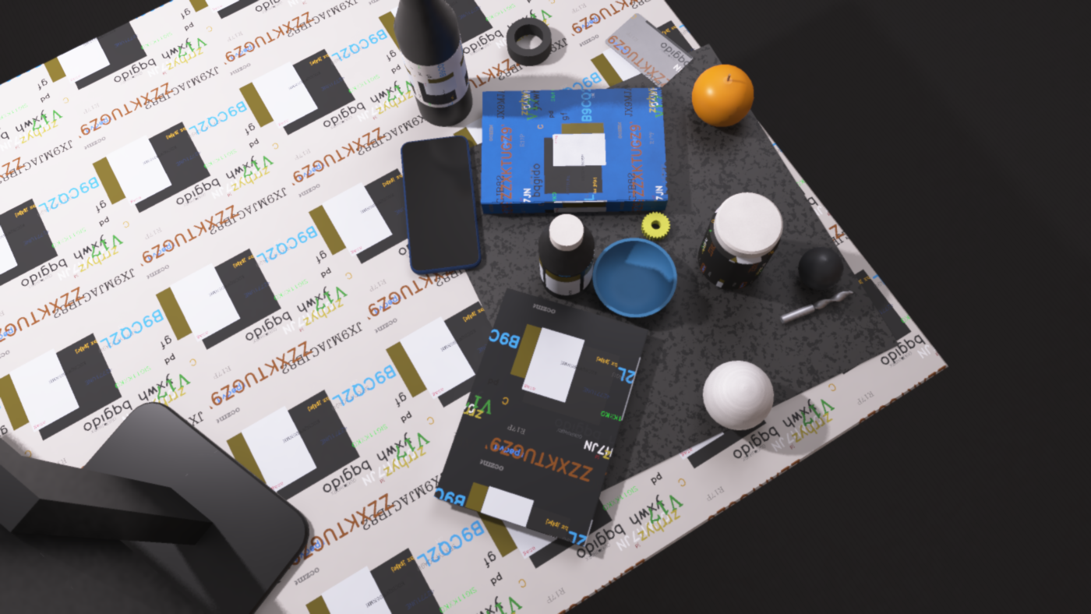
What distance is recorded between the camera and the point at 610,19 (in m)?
0.947

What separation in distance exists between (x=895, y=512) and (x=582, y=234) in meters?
1.136

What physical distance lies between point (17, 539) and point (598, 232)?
0.562 m

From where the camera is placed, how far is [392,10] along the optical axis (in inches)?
37.70

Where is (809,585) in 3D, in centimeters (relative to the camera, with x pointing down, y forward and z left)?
(51.1, 154.0, -48.4)

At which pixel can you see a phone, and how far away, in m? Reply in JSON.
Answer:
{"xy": [439, 205], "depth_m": 0.873}

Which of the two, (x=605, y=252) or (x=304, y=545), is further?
(x=605, y=252)

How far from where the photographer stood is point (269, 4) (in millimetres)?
964

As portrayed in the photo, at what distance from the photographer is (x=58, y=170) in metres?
0.906

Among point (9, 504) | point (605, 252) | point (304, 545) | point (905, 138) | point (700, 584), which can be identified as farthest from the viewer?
point (905, 138)

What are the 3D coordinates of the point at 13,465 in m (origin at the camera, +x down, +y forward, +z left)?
(0.103, 0.545, 0.346)

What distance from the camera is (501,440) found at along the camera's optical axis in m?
0.789

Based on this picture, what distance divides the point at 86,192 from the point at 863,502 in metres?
1.377

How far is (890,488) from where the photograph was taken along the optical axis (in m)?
1.589

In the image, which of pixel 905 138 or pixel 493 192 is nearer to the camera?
pixel 493 192

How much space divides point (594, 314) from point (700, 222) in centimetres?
15.4

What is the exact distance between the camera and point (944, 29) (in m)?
1.888

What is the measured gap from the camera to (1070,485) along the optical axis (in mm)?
1583
